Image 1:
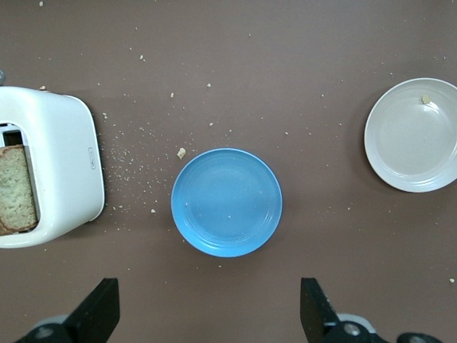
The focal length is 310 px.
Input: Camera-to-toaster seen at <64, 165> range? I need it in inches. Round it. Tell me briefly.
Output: Roughly 17 inches.
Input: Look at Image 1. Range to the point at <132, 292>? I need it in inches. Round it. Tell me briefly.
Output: Looks like 24 inches.
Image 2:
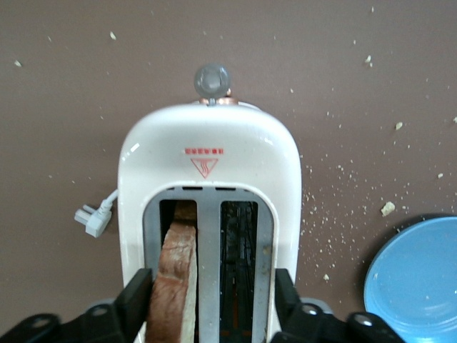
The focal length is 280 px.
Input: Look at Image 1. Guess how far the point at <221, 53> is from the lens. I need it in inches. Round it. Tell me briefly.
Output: About 21 inches.
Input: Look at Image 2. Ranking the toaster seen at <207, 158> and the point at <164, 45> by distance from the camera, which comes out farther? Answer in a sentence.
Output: It's the point at <164, 45>.
